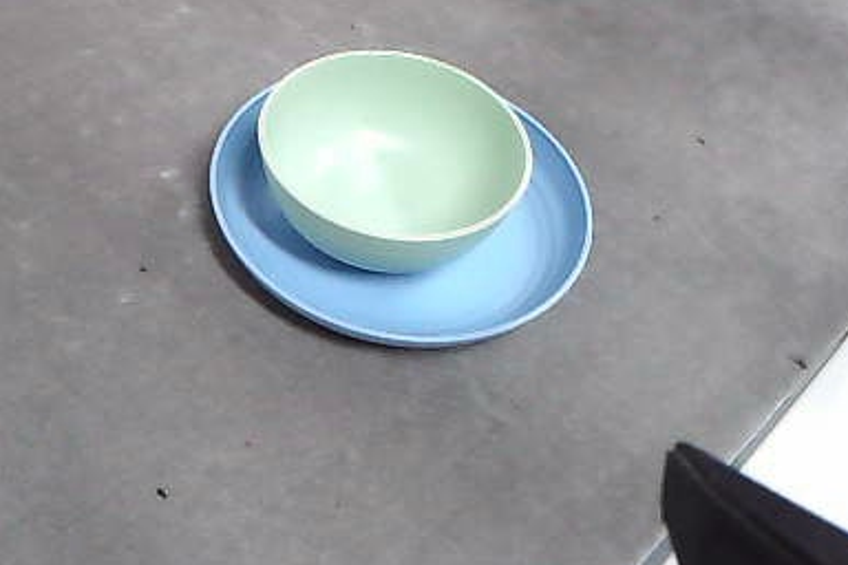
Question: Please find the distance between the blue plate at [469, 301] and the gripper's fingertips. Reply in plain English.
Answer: roughly 382 millimeters

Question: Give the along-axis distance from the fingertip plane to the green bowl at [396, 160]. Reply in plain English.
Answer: Approximately 431 millimeters.

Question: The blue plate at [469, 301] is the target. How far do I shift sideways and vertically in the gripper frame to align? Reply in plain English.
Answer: It's 84 millimeters to the right and 133 millimeters down in the gripper's frame.

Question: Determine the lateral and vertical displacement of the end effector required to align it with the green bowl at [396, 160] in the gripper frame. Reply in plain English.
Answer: The in-plane displacement from the gripper axis to the green bowl at [396, 160] amounts to 54 millimeters to the right and 84 millimeters down.

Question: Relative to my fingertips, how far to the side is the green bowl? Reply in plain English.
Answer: Maybe 54 millimeters to the right.

